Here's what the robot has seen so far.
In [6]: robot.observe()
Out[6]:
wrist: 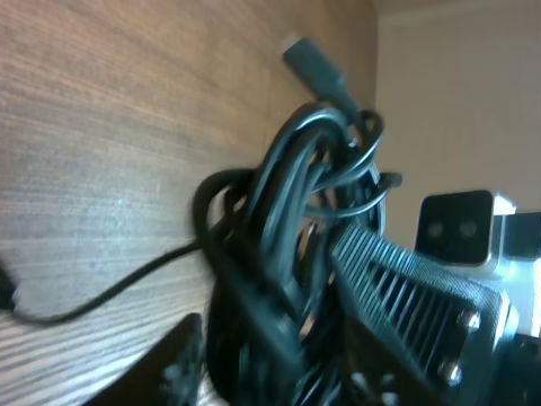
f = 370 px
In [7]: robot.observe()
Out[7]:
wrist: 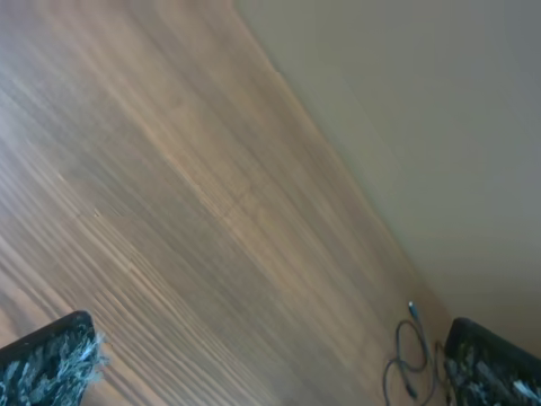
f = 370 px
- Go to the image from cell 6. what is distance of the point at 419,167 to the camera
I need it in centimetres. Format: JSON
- {"value_cm": 78.3}
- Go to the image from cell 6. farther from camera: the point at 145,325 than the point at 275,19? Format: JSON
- {"value": false}
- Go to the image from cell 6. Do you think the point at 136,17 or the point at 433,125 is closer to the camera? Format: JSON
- {"value": "point at 136,17"}
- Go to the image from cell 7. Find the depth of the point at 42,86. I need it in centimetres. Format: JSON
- {"value_cm": 39.9}
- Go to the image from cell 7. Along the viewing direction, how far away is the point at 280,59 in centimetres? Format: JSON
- {"value_cm": 75.4}
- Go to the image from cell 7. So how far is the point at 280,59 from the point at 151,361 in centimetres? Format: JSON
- {"value_cm": 60.9}
